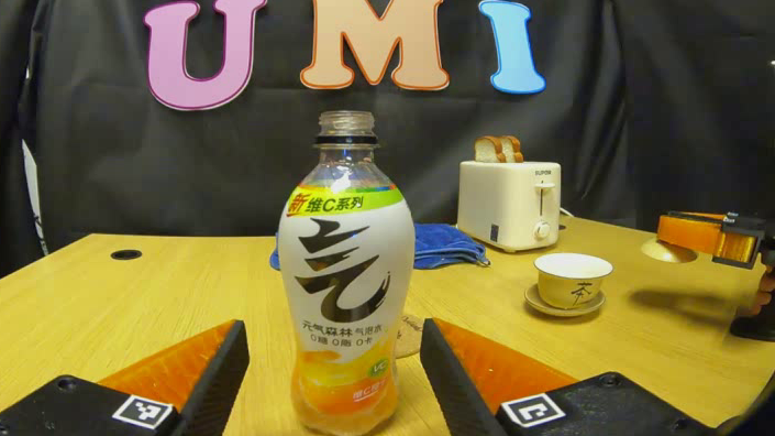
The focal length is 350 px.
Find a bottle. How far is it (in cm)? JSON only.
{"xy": [347, 221], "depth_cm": 14.3}
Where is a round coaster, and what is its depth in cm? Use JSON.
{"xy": [410, 326], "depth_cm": 30.9}
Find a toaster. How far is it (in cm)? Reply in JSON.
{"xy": [508, 191], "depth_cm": 54.3}
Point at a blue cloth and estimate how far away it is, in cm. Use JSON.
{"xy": [445, 246], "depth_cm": 52.9}
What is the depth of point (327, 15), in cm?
72.2
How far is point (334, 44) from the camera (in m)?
0.734
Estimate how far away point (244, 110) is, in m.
0.750
